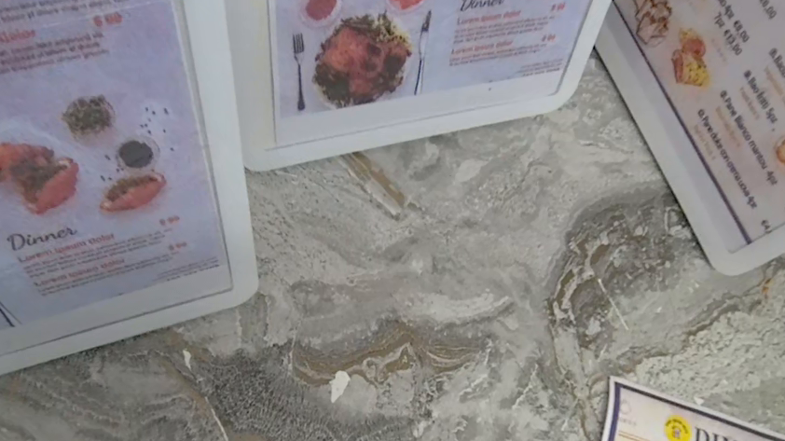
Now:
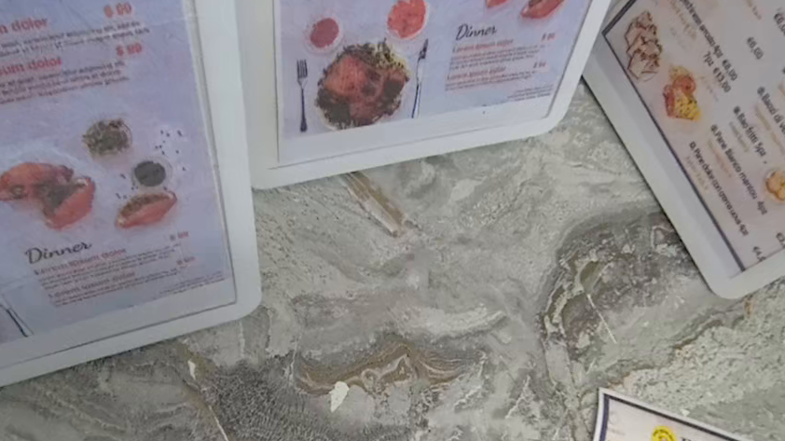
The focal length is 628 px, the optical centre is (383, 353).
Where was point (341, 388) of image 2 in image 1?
[342, 377]
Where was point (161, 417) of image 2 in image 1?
[156, 408]
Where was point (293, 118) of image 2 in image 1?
[290, 96]
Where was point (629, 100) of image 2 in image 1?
[638, 68]
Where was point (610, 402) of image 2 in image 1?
[621, 391]
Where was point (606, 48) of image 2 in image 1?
[616, 15]
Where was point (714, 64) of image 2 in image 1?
[725, 26]
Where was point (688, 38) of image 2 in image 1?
out of view
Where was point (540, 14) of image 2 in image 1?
out of view
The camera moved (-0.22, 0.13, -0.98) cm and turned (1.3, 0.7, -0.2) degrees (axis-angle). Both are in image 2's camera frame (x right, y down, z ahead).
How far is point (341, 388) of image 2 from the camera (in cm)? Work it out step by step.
In image 1: (342, 377)
Lens distortion: small
Without the rotation = (342, 377) rotated by (-1.3, -0.7, 0.2) degrees = (334, 391)
Shift in x = 334 - 341 = -7 px, too small to triangulate
Estimated depth ≈ 26.9 cm
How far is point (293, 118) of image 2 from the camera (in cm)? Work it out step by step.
In image 1: (290, 96)
Lens distortion: small, but non-square pixels can throw off triangulation
Estimated depth ≈ 25.9 cm
